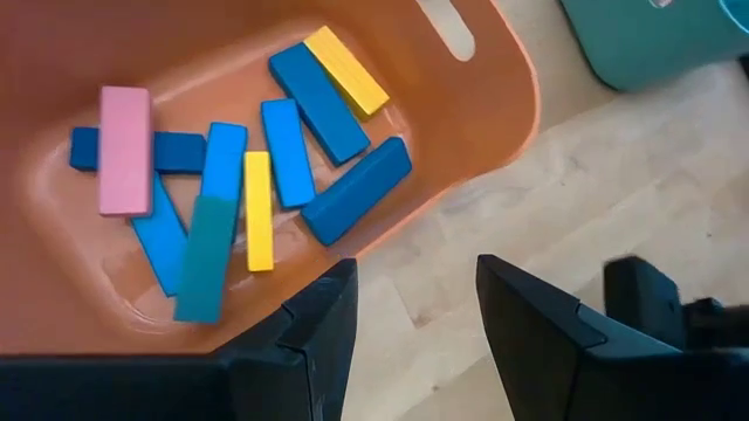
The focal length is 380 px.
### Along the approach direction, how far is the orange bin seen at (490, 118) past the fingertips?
5.2 inches or so.

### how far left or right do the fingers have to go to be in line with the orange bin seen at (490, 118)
2.2 inches to the right, approximately.

